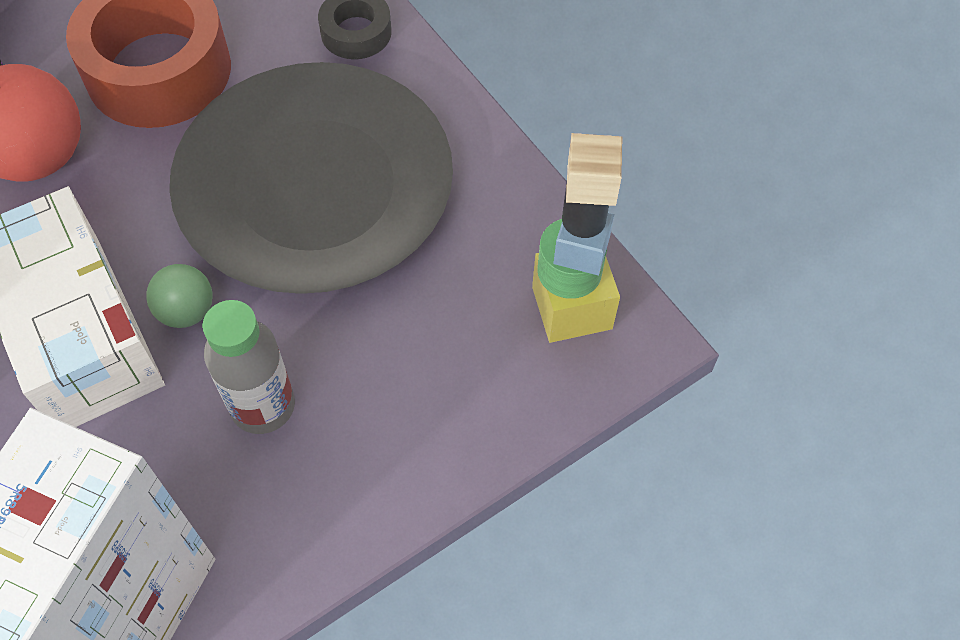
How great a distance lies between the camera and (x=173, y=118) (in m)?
0.833

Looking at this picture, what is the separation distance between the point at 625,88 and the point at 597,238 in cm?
115.9

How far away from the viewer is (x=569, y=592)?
138.8cm

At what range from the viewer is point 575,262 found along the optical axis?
2.242 ft

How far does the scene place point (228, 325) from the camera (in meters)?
0.631

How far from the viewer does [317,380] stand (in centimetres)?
73.9

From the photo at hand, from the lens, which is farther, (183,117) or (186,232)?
(183,117)

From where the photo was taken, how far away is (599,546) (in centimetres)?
141.6

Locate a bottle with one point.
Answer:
(247, 368)

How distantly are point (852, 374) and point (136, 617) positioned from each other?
1.172m

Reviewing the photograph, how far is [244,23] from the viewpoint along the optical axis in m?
0.888

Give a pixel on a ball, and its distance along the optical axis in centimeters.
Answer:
(179, 295), 72.4 centimeters

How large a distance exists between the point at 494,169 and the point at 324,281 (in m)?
0.158

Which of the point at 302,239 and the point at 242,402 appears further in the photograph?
the point at 302,239

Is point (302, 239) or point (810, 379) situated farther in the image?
point (810, 379)

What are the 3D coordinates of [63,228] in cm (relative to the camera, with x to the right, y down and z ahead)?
(-26.9, -5.9, 71.7)

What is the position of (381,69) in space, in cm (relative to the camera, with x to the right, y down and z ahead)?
(-7.7, -19.5, 86.6)

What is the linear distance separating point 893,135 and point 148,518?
1.473 meters

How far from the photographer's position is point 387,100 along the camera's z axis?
0.833m
